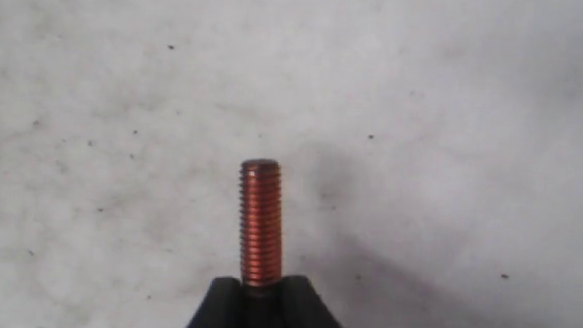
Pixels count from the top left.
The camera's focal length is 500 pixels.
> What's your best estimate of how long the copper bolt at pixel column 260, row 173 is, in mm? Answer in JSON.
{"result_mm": 27}
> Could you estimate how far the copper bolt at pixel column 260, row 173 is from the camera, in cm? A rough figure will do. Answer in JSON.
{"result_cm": 10}
